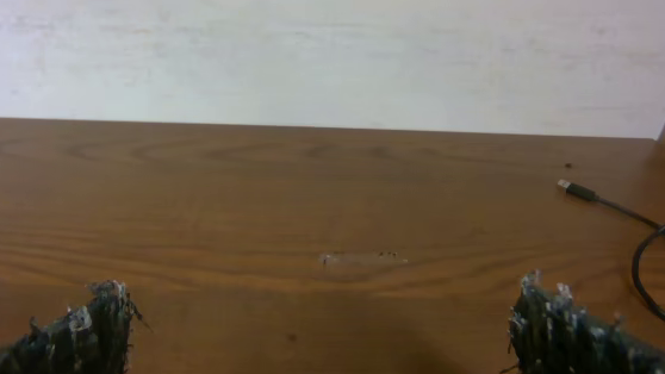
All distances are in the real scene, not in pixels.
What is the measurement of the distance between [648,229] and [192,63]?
0.609 m

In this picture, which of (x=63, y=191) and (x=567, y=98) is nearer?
(x=63, y=191)

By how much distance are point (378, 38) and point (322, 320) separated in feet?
1.350

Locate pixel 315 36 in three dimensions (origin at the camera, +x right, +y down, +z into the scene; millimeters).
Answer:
(-25, -215, 549)

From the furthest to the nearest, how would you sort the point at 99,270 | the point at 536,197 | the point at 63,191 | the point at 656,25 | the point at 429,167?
the point at 656,25, the point at 429,167, the point at 536,197, the point at 63,191, the point at 99,270

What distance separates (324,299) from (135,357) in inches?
5.73

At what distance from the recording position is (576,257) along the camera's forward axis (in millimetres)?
385

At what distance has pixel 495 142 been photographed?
60.8 cm

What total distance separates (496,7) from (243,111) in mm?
391

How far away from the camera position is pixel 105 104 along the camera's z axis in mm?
586

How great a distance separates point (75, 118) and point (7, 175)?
181 millimetres

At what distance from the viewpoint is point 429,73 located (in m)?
0.583

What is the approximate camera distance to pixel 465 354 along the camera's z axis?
0.933 ft

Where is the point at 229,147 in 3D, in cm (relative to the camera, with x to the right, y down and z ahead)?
(-14.7, -5.7, 54.5)

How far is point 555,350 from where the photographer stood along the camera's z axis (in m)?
0.077

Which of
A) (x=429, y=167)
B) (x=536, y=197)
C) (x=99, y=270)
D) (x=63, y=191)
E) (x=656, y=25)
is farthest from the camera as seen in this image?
(x=656, y=25)

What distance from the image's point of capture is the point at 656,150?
24.41 inches

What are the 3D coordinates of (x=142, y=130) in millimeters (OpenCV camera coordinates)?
(-291, -87, 574)

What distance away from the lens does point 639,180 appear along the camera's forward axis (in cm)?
53.1

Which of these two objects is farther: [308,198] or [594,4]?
[594,4]

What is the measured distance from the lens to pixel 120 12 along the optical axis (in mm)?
521

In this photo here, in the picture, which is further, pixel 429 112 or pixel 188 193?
pixel 429 112

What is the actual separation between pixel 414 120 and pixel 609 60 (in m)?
0.291
